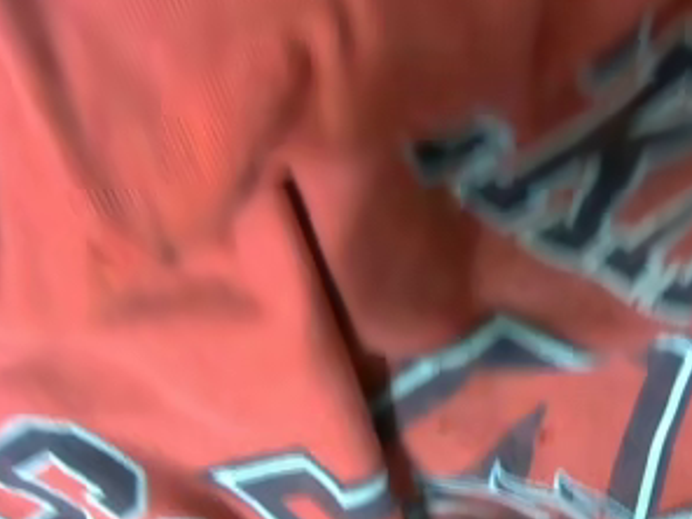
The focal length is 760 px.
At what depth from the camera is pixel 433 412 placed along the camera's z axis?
146mm

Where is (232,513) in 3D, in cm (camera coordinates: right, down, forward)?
(-2.4, 5.4, 16.3)

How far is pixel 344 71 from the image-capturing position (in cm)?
10.4

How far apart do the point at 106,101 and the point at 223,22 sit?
2.0 centimetres

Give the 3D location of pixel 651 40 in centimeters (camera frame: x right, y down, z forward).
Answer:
(4.4, -3.2, 10.7)

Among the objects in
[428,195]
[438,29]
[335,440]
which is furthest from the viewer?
[335,440]

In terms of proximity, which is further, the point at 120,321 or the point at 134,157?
the point at 120,321

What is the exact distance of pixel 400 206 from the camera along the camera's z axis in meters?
0.122

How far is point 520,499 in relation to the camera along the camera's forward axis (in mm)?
154

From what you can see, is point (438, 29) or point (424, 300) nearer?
point (438, 29)

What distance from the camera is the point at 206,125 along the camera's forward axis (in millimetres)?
108

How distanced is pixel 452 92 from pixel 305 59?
0.067 feet

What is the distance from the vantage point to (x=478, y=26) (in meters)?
0.102

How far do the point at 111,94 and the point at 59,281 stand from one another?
0.032m

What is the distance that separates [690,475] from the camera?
14.6 centimetres

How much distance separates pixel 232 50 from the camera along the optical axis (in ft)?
0.345

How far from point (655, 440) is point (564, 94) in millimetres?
76

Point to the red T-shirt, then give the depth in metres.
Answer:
(134, 169), 0.112 metres
